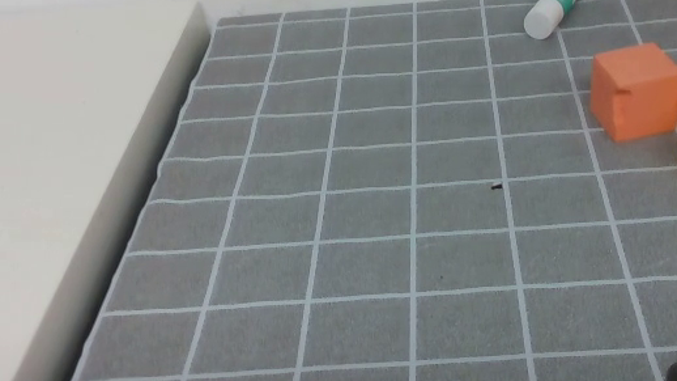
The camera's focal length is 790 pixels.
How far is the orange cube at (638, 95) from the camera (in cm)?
46.2
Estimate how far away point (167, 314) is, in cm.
39.2
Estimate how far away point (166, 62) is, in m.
0.58
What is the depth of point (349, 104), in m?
0.53
